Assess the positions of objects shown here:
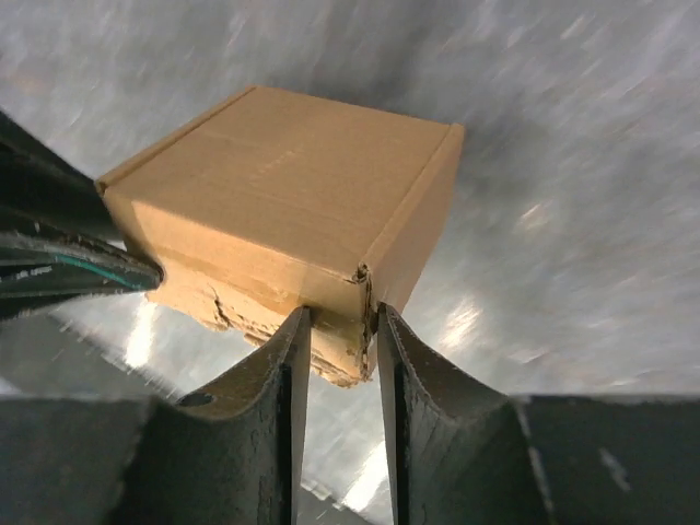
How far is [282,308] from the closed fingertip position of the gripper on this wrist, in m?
0.022

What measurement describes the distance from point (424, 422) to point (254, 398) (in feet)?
0.097

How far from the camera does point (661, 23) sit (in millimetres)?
190

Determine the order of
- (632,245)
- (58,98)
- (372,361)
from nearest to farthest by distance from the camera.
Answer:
(372,361) < (632,245) < (58,98)

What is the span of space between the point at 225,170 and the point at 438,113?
0.126 metres

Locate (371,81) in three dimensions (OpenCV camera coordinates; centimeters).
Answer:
(1.3, -10.1, 23.6)

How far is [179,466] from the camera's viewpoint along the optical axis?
0.041 m

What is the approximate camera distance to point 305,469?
33.5 cm

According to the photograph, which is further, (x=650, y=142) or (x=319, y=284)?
(x=650, y=142)

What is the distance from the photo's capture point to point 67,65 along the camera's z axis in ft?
0.980

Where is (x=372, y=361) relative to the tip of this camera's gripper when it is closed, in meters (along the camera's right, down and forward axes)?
(0.011, 0.019, 0.013)

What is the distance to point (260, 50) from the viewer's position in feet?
0.825

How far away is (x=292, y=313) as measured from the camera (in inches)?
5.37

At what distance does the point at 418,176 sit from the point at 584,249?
0.123m

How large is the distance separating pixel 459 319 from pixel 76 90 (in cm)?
30.9

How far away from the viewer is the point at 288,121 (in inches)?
7.32

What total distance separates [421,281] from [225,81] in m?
0.173

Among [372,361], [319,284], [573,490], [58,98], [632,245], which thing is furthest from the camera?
[58,98]

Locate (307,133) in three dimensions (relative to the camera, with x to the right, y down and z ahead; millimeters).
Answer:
(-17, -54, 178)

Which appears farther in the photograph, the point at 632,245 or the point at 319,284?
the point at 632,245

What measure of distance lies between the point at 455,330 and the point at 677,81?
166mm

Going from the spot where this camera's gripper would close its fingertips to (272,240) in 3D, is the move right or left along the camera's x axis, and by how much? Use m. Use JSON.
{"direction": "left", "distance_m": 0.021}

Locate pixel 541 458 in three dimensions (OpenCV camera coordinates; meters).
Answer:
(0.014, 0.015, 0.032)

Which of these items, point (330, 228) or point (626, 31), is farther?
point (626, 31)

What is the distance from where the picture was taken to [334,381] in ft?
0.565

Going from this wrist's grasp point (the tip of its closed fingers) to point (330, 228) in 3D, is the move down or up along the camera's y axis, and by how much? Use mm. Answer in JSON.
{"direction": "up", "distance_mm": 30}

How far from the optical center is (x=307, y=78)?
0.810 ft
